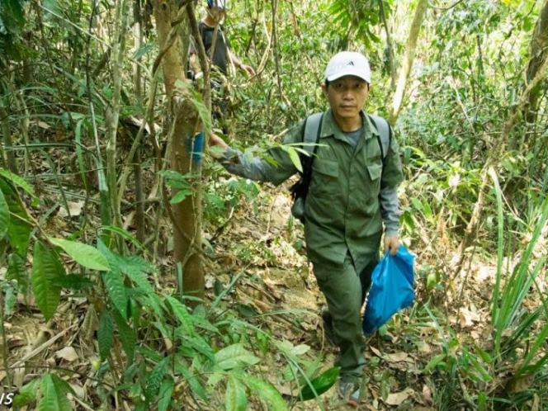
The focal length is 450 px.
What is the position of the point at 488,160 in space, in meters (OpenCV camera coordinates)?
(1.33, -0.28, 2.83)

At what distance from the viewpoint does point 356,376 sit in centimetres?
257

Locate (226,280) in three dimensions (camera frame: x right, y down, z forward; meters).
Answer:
(-0.31, 0.48, 2.91)

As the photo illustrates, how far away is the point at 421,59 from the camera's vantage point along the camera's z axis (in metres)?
8.00

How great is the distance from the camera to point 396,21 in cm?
738

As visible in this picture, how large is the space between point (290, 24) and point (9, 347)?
427 cm

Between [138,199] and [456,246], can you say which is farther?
[456,246]

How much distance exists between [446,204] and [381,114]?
204 cm

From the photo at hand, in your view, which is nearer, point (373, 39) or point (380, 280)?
point (380, 280)

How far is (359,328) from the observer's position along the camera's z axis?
2565 mm

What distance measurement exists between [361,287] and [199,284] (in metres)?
1.16

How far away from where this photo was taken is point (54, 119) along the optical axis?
2.82 meters

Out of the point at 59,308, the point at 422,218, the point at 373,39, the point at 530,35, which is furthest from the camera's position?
the point at 530,35

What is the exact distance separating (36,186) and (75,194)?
0.67ft

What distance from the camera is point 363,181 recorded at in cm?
249

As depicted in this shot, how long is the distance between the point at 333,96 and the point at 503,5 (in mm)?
3486

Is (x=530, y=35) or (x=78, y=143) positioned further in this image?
(x=530, y=35)

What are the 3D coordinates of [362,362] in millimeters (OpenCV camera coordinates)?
(509, 902, 2606)

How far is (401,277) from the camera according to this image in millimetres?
2618

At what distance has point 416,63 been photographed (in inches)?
279

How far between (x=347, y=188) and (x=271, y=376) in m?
1.09

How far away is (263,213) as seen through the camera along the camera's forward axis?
4195mm

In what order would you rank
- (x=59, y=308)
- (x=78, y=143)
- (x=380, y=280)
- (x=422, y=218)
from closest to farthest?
(x=78, y=143) → (x=59, y=308) → (x=380, y=280) → (x=422, y=218)
